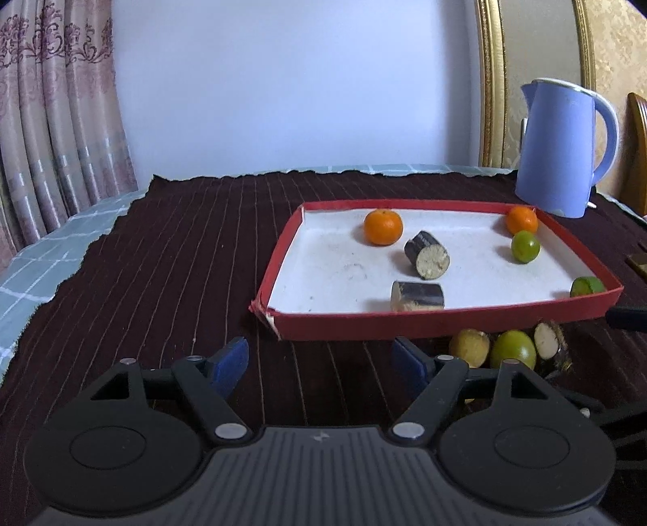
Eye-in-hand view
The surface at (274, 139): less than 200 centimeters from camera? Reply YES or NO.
YES

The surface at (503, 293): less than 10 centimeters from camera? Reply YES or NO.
NO

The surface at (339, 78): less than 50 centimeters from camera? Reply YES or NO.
NO

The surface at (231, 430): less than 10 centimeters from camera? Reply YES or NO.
YES

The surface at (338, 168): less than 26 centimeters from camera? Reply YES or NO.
NO

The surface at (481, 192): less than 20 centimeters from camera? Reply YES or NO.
NO

